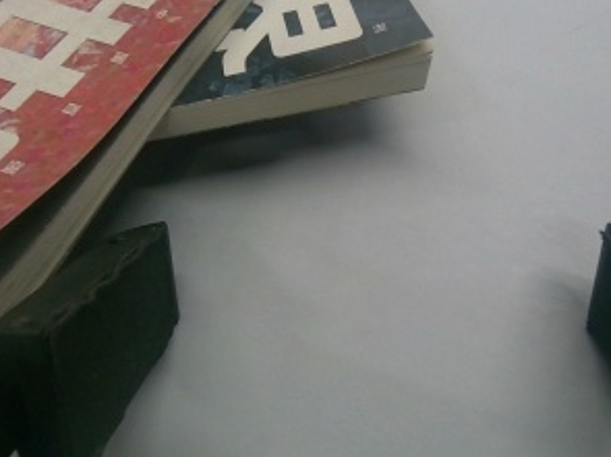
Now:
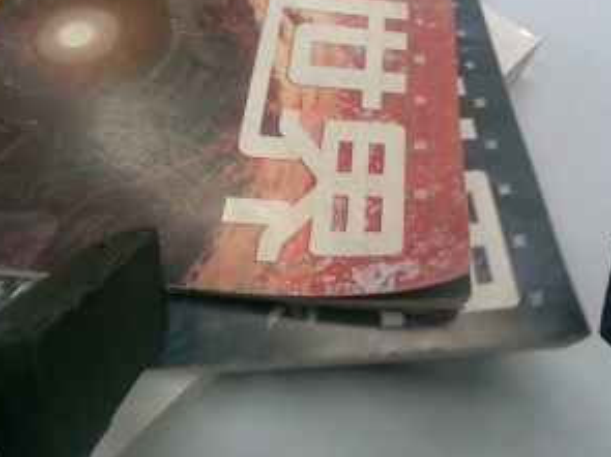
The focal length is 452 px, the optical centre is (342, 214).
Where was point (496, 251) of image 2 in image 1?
[340, 4]
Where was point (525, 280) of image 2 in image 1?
[368, 17]
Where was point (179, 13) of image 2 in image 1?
out of view
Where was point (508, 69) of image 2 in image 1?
out of view
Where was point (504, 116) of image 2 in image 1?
out of view
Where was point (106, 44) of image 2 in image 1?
out of view
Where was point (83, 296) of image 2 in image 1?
on the gripper
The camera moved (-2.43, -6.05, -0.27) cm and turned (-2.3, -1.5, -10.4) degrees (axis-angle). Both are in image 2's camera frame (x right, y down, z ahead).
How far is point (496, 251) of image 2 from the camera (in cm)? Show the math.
Same point in image 1: (340, 4)
Lens distortion: small
Without the rotation = (340, 4) rotated by (2.3, 1.5, 10.4) degrees = (392, -14)
Disparity in y = -14 - 251 = -265 px
Pixels from centre = -14 - 214 = -228 px
Depth = (focal length * move down - pixels from centre * move ahead) / disparity = (452 * (-6.05) - (-228) * (-0.27)) / (-265) = (-2734.6 - 61.56) / (-265) = -2796.16 / (-265) = 10.6 cm
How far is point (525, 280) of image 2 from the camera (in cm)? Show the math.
Same point in image 1: (368, 17)
Lens distortion: small
Without the rotation = (368, 17) rotated by (2.3, 1.5, 10.4) degrees = (418, 4)
Disparity in y = 4 - 280 = -276 px
Pixels from centre = 4 - 214 = -210 px
Depth = (focal length * move down - pixels from centre * move ahead) / disparity = (452 * (-6.05) - (-210) * (-0.27)) / (-276) = (-2734.6 - 56.7) / (-276) = -2791.3 / (-276) = 10.1 cm
